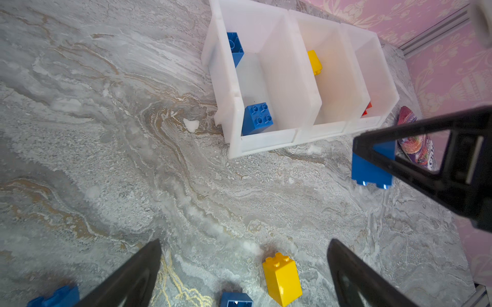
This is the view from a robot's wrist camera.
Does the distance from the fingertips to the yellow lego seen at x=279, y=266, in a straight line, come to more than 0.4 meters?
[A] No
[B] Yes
A
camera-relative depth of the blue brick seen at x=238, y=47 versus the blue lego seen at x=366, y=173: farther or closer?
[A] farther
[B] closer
A
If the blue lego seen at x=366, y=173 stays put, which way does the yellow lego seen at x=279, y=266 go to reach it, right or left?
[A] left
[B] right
B
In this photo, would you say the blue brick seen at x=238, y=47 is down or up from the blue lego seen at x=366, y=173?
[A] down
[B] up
B
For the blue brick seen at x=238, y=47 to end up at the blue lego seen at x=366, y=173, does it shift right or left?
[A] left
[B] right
B
